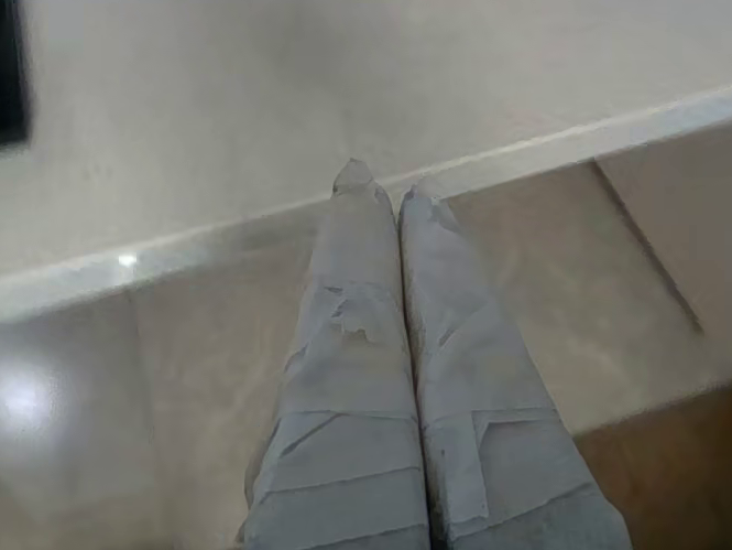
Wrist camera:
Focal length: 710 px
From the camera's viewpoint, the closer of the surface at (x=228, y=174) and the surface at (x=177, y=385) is the surface at (x=228, y=174).
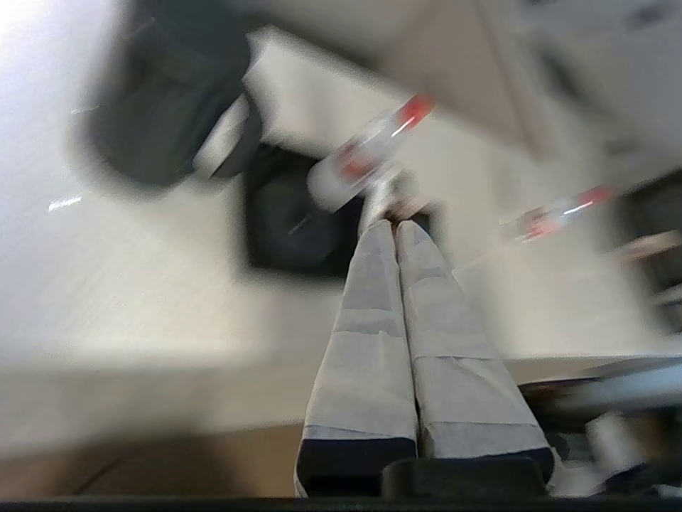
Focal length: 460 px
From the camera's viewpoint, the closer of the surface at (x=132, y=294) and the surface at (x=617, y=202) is the surface at (x=132, y=294).
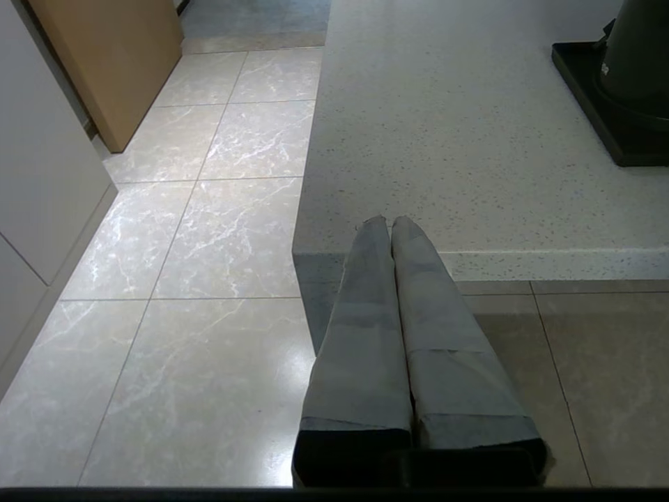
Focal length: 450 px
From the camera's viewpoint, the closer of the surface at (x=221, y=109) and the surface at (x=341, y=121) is the surface at (x=341, y=121).
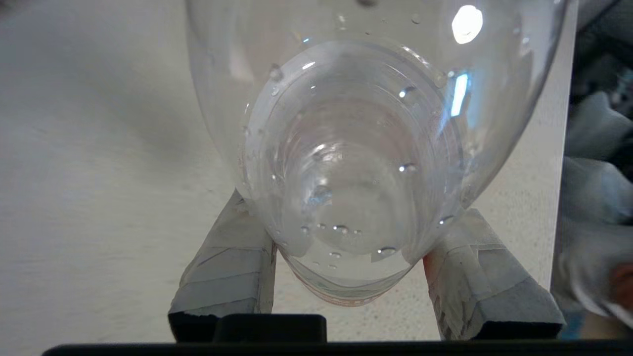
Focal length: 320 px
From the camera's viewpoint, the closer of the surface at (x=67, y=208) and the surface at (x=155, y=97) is the surface at (x=67, y=208).
